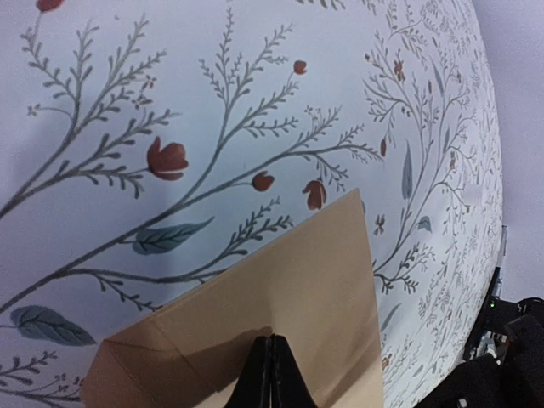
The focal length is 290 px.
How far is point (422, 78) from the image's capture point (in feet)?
0.531

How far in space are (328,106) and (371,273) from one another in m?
0.082

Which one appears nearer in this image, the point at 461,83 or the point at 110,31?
the point at 110,31

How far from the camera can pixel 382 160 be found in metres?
0.133

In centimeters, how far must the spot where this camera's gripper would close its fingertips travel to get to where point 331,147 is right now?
7.8

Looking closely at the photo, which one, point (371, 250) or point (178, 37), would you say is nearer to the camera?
point (178, 37)

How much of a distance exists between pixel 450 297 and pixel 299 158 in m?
0.244

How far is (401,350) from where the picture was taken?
0.578ft

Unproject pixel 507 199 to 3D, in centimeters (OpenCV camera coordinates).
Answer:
(51.0, -0.2, 47.9)

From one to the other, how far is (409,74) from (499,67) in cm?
40.0

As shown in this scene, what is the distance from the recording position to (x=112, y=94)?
61mm

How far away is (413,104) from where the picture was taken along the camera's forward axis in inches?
6.03

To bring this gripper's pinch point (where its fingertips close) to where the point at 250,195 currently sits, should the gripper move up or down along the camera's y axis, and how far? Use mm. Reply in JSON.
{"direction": "up", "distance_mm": 53}

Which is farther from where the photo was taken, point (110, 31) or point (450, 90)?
point (450, 90)

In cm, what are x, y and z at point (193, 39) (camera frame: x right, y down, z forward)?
(-2.2, -4.6, 7.3)

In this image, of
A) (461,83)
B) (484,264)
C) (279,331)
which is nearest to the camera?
(279,331)

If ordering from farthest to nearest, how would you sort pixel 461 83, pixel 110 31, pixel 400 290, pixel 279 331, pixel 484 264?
pixel 484 264
pixel 461 83
pixel 400 290
pixel 279 331
pixel 110 31

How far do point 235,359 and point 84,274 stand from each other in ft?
0.187

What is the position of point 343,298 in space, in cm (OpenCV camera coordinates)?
(3.3, 4.4, 12.1)

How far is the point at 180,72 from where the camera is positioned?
0.235ft

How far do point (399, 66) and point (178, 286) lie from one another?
0.508 ft

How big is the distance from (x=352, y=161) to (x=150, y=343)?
101mm

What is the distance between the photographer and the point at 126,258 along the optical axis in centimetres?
6.7

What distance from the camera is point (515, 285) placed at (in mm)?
552

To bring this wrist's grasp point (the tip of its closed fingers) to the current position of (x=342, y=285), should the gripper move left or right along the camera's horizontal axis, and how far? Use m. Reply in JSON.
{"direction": "right", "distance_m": 0.032}

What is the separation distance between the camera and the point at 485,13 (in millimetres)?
326

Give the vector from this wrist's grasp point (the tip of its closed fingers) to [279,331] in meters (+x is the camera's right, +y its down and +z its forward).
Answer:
(0.003, -0.004, 0.006)
